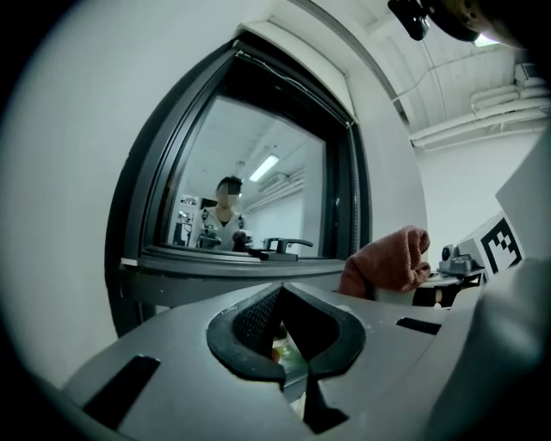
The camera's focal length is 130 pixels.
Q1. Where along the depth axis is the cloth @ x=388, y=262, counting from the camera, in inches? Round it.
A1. Maybe 4 inches.

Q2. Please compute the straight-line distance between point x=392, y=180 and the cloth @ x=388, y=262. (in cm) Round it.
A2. Roughly 55 centimeters in a straight line.

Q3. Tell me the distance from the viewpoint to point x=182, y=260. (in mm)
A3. About 226 millimeters from the camera.

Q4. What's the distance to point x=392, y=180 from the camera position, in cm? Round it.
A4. Around 44 centimeters.

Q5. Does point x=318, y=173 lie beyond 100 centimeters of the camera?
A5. No

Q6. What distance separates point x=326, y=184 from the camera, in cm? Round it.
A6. Depth: 68 centimeters.

